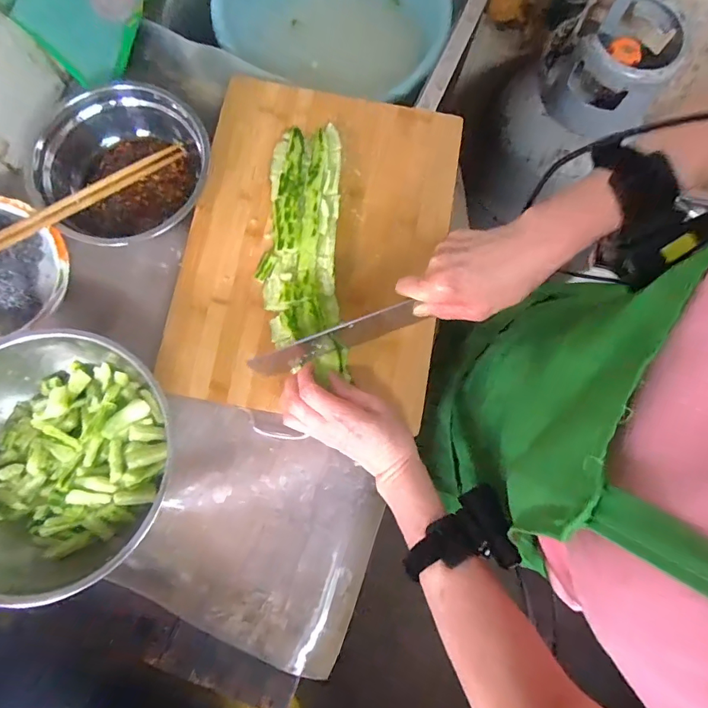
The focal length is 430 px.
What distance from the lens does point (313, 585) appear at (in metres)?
0.427

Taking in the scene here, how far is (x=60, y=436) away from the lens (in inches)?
15.63

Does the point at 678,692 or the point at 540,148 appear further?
the point at 540,148

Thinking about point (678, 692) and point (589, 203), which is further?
point (589, 203)

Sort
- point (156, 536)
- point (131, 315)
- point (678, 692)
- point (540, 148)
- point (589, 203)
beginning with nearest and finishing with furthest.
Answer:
point (678, 692) → point (589, 203) → point (156, 536) → point (131, 315) → point (540, 148)

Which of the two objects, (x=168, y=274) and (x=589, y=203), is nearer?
(x=589, y=203)

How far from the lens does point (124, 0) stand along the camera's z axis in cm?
49.6

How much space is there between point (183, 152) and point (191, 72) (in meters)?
0.127

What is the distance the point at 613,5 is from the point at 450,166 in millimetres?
646

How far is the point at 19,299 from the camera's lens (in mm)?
432

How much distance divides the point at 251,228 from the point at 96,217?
16.7 centimetres

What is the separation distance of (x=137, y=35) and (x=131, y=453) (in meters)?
0.495

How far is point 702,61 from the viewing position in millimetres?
833

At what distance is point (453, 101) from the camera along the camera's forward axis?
841 mm

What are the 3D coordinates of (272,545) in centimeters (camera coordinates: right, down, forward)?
(-8.1, 19.1, 43.0)

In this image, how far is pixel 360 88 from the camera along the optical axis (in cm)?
67.6

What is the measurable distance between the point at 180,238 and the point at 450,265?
32.8 centimetres

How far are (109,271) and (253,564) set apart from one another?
33.9cm

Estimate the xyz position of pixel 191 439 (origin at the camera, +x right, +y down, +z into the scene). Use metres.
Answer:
(-0.166, 0.088, 0.441)

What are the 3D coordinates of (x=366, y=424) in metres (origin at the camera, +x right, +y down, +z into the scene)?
(0.011, 0.062, 0.383)

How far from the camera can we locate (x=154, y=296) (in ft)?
1.604

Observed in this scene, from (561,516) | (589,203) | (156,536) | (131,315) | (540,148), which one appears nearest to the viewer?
(561,516)

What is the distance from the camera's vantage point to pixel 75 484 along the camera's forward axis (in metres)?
0.391
